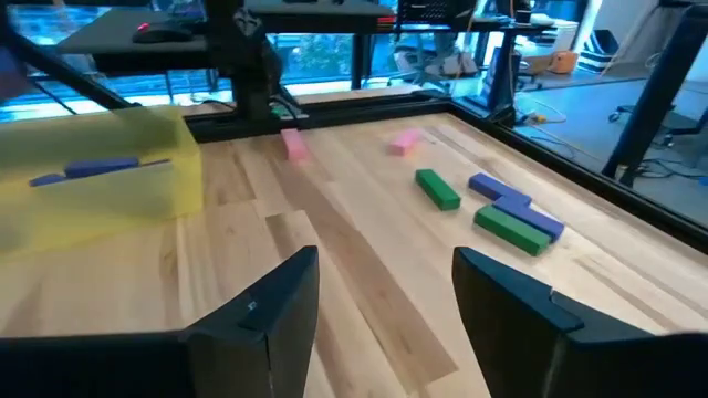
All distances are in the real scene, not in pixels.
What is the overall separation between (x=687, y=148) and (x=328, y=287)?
3790 millimetres

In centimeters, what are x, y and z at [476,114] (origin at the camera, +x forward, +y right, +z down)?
(65.6, 21.0, -15.6)

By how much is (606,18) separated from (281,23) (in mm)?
4996

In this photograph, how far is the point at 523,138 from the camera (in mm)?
573

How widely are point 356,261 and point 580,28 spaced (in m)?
5.29

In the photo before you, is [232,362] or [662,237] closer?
[232,362]

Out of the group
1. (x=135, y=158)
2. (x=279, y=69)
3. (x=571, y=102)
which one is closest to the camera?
(x=135, y=158)

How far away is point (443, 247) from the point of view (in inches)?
14.28

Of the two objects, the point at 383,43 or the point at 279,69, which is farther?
the point at 383,43

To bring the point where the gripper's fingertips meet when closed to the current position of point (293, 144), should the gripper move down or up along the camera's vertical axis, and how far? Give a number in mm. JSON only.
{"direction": "up", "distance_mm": 99}

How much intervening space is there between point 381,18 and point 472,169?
2.074 ft

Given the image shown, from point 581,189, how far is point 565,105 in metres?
3.82

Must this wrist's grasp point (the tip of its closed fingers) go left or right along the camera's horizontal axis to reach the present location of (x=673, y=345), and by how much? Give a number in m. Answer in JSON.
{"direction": "right", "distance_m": 0.026}

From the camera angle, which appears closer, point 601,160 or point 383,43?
point 601,160

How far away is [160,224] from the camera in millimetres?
371

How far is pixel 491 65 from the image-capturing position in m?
3.46

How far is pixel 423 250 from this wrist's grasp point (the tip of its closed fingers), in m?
0.26

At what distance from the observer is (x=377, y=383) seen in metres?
0.24

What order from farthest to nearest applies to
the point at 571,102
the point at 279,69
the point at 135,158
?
the point at 571,102 → the point at 279,69 → the point at 135,158

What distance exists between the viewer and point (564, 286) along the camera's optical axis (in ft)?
1.06

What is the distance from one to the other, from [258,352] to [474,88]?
164.30 inches

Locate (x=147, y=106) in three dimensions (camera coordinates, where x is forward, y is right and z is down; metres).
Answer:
(0.470, -0.282, -0.123)

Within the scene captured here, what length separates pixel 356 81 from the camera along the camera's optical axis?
2679mm

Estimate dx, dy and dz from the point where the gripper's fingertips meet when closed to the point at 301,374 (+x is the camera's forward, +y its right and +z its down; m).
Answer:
(-0.025, -0.025, 0.023)

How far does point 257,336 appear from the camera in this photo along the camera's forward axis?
5.8 cm

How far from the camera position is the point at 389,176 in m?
0.48

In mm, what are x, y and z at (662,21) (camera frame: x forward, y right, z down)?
(4370, 3685, -2186)
